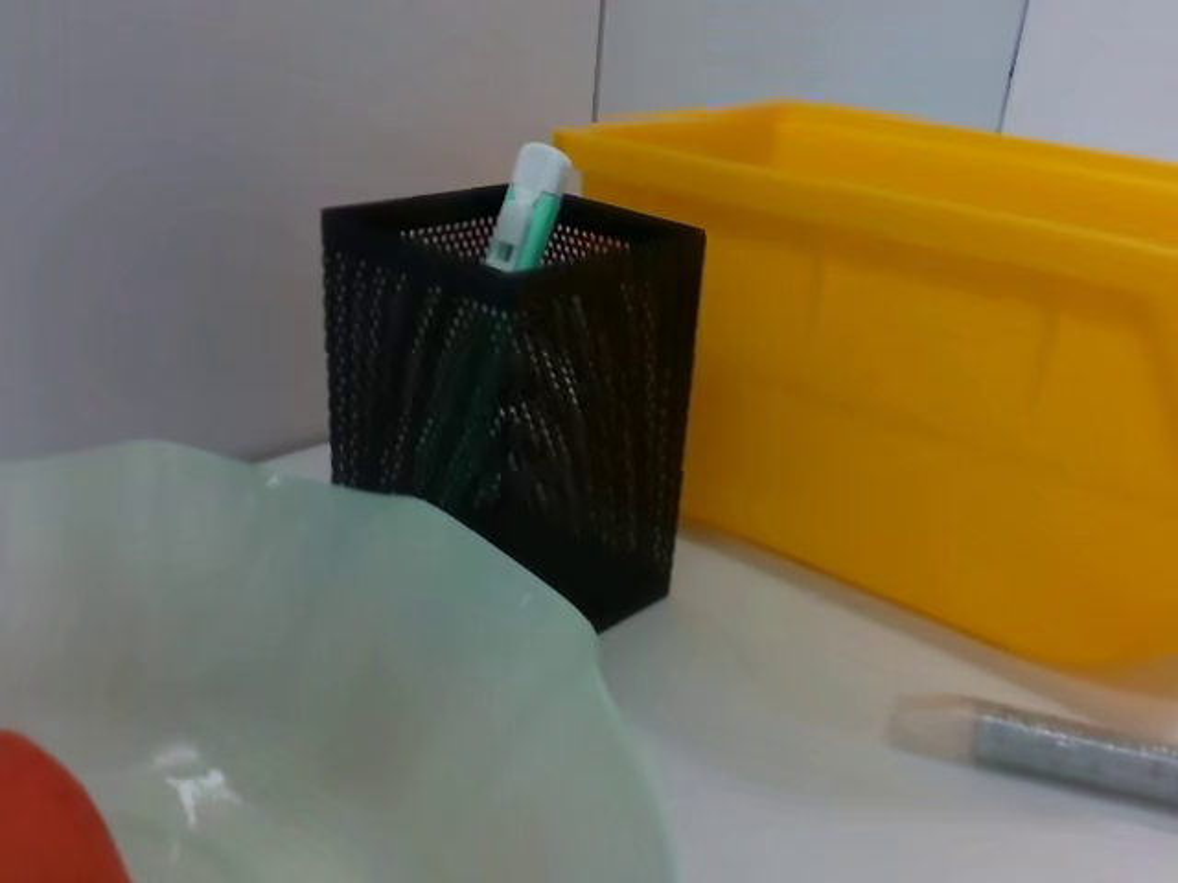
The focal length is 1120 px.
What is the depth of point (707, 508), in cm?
36.7
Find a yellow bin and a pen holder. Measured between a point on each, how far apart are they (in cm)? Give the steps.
Yellow bin: pixel (921, 332), depth ≈ 29.6 cm
Pen holder: pixel (534, 405), depth ≈ 26.4 cm
Gap across the image ≈ 10.2 cm
Depth gap = 29.6 − 26.4 = 3.2 cm
Straight-line distance = √(gap across the image² + depth gap²) = √(10.2² + 3.2²) = 10.7 cm
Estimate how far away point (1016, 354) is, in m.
0.28
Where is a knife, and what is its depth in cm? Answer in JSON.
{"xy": [1050, 745], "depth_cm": 26.6}
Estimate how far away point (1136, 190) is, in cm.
36.6
